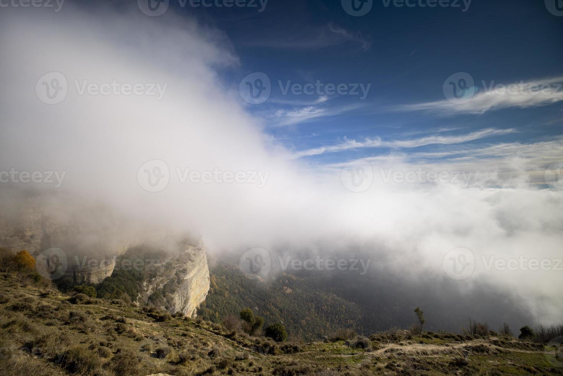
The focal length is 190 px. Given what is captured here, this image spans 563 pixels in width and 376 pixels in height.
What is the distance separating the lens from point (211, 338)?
21109 millimetres

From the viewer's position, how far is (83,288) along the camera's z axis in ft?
141

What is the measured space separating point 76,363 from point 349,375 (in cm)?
1892

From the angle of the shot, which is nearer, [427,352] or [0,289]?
[0,289]

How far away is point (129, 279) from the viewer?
6894 cm

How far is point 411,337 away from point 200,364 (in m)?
33.8

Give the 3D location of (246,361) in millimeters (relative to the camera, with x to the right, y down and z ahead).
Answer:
(-3358, 16572, 18234)

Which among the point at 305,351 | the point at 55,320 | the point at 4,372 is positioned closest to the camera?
the point at 4,372

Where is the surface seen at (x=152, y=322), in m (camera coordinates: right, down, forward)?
(-14.39, 14.95, 21.25)

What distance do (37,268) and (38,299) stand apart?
214ft

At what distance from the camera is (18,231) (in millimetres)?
60750

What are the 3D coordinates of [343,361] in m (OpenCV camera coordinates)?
(6.93, 19.38, 21.33)

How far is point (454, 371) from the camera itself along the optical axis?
19906 mm

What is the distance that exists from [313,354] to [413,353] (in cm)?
1309

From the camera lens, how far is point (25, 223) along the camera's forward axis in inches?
2488

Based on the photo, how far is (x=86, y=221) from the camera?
248 ft

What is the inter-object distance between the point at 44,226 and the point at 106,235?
56.9ft

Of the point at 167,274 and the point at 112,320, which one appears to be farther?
the point at 167,274

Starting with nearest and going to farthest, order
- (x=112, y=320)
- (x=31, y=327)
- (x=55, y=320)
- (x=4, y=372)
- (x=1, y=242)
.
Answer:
(x=4, y=372) → (x=31, y=327) → (x=55, y=320) → (x=112, y=320) → (x=1, y=242)

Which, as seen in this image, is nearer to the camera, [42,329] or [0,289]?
[42,329]

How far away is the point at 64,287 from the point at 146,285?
21.8m

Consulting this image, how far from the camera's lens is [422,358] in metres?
23.0

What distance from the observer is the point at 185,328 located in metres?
21.8
